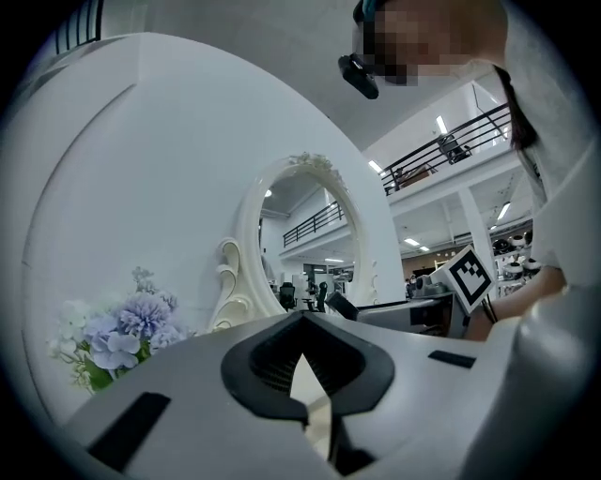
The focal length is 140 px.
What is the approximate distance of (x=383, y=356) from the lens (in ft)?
0.151

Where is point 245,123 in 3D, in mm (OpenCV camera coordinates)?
(-224, -481, 457)

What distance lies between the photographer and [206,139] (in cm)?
35.6

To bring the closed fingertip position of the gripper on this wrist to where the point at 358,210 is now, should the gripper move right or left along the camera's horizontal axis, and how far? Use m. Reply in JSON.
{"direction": "right", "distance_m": 0.263}

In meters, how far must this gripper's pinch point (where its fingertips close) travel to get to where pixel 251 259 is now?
0.242

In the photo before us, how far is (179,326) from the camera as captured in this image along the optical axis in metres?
0.218

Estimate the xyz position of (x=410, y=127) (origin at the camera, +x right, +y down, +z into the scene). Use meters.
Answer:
(3.173, -3.271, 2.798)

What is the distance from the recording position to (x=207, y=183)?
1.091 feet

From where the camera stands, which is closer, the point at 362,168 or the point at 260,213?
the point at 260,213

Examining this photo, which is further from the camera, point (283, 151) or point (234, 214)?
point (283, 151)

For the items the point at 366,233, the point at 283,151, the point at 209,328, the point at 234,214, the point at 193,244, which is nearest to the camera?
the point at 209,328

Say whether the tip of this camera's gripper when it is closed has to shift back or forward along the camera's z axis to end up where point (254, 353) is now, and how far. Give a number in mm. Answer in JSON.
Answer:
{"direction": "back", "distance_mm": 56}

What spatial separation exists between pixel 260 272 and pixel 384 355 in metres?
0.307

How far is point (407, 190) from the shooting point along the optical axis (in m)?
2.524

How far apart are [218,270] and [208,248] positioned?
0.197 ft

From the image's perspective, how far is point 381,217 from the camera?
91.1 cm

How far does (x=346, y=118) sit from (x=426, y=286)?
4.878 metres

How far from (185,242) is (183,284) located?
0.096 meters

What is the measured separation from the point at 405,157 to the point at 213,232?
14.134ft

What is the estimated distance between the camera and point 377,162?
4.062 m

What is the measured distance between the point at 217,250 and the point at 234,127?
0.472 meters

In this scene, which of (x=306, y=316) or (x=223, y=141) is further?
(x=223, y=141)

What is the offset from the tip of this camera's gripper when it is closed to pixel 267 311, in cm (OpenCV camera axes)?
(-8.6, 11.2, 19.5)

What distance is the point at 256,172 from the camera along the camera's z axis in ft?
1.385

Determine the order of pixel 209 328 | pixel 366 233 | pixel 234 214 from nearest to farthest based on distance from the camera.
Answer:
1. pixel 209 328
2. pixel 234 214
3. pixel 366 233

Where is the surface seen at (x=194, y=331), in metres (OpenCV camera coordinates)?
(-0.226, 0.194, 0.230)

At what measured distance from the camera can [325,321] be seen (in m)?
0.086
